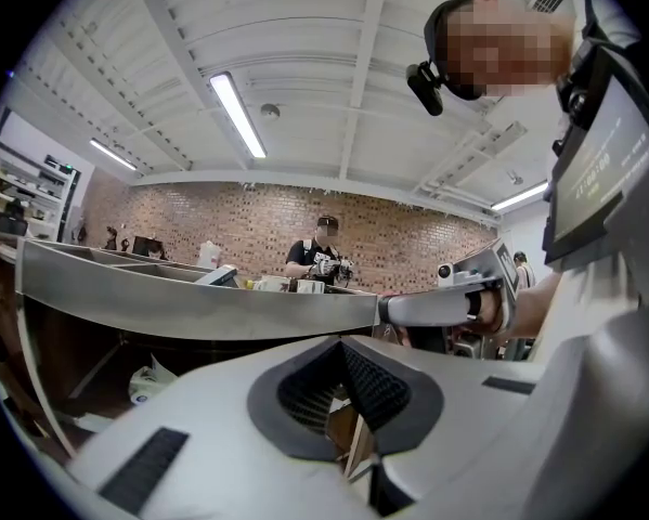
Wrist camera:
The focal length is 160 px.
viewer distance to point [323, 181] (m)	2.26
greater camera distance (point [195, 133], point [196, 158])	point [196, 158]
point [423, 200] depth from viewpoint (m)	2.24
point [245, 327] depth from viewpoint (m)	0.21
distance from camera to point [239, 192] (m)	2.19
true distance point [339, 191] to point [239, 192] (m)	1.48
